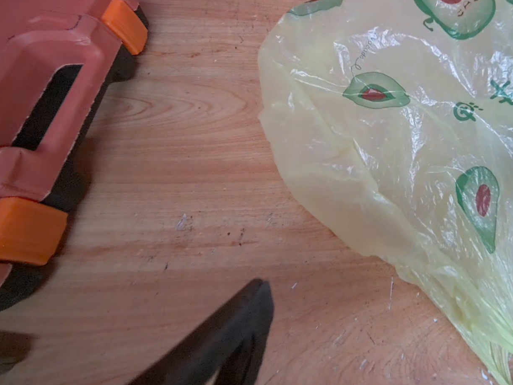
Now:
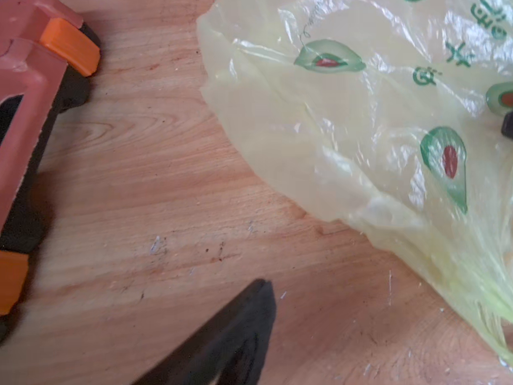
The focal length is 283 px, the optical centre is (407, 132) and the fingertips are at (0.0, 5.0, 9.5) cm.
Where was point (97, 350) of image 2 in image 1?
[121, 310]
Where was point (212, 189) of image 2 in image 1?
[238, 178]
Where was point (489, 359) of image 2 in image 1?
[473, 371]
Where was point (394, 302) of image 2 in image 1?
[393, 306]
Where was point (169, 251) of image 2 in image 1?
[194, 229]
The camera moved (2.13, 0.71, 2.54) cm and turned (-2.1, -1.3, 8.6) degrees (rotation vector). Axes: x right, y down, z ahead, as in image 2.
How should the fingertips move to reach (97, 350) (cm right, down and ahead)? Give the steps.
Same point in image 1: (121, 310)
Lens distortion: small
Without the rotation = (121, 310) rotated by (2.1, 1.3, -8.6) degrees = (168, 330)
Shift in x = 168 - 97 = 71 px
Pixels from centre = 168 - 407 = -239 px
Depth = (focal length * move right - pixels from centre * move ahead) / shift = (283 * 2.13 - (-239) * 2.54) / 71 = (602.79 - (-607.06)) / 71 = 1209.85 / 71 = 17.0 cm
Right of the camera ≈ -18.7 cm
Down from the camera ≈ 12.3 cm
Offset = (right, down, depth) - fingertips = (-18.7, 12.3, 17.0) - (0.0, 5.0, 9.5) = (-18.7, 7.3, 7.5) cm
Would the fingertips close on that exact spot? no
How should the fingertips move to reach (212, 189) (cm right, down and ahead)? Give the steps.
Same point in image 1: (238, 178)
Lens distortion: small
Without the rotation = (238, 178) rotated by (2.1, 1.3, -8.6) degrees = (255, 191)
Shift in x = 255 - 212 = 43 px
Pixels from centre = 255 - 407 = -152 px
Depth = (focal length * move right - pixels from centre * move ahead) / shift = (283 * 2.13 - (-152) * 2.54) / 43 = (602.79 - (-386.08)) / 43 = 988.87 / 43 = 23.0 cm
Right of the camera ≈ -15.9 cm
Down from the camera ≈ 4.3 cm
Offset = (right, down, depth) - fingertips = (-15.9, 4.3, 23.0) - (0.0, 5.0, 9.5) = (-15.9, -0.7, 13.5) cm
Would the fingertips close on that exact spot? no
